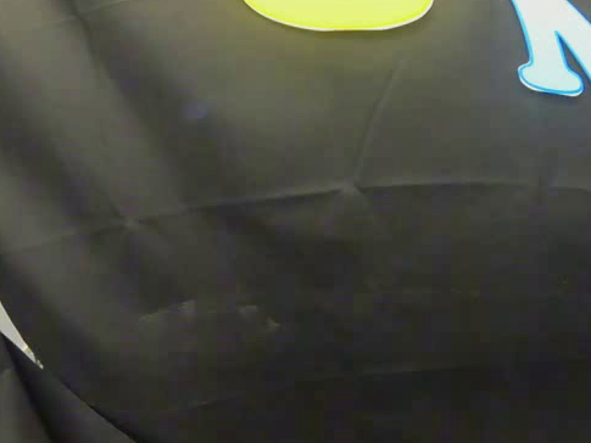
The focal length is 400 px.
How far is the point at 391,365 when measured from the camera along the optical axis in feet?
2.246

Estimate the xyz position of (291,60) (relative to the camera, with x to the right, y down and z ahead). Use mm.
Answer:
(5, -264, 522)

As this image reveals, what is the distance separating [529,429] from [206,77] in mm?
1064

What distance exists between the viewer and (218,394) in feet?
2.199

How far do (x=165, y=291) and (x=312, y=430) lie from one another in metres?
0.468

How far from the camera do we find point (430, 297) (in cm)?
64.3

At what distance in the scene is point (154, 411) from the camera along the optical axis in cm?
65.5

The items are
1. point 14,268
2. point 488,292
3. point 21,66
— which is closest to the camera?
point 21,66

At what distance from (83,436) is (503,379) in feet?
2.828

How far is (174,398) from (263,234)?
0.403 meters

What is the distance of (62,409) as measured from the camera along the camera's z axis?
0.545 metres

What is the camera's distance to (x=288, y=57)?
0.520 metres

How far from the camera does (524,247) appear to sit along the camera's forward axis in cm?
60.4

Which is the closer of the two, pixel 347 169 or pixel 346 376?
pixel 347 169

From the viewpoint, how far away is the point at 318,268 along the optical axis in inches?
24.48

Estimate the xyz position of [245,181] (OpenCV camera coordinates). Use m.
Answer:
(-0.069, -0.066, 0.570)

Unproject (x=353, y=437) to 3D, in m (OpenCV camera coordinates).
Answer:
(0.147, 0.524, 0.743)

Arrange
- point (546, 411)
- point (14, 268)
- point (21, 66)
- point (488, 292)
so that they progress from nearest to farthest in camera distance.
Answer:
point (21, 66) → point (14, 268) → point (488, 292) → point (546, 411)

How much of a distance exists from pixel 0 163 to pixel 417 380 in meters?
0.835

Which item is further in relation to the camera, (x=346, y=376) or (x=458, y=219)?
(x=346, y=376)

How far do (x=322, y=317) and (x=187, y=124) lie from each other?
407 millimetres

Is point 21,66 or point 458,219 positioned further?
point 458,219

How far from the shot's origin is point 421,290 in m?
0.639
